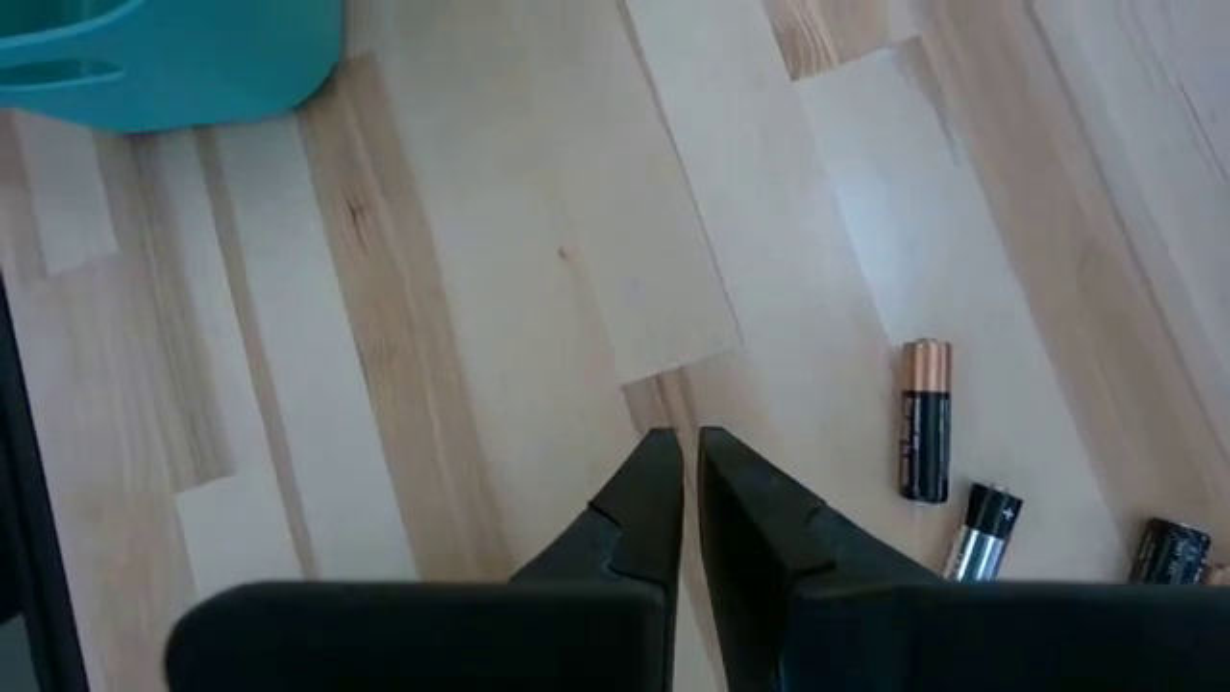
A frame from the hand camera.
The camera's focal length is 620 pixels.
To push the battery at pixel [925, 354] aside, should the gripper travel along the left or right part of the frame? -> right
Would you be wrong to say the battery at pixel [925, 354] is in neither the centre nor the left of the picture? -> no
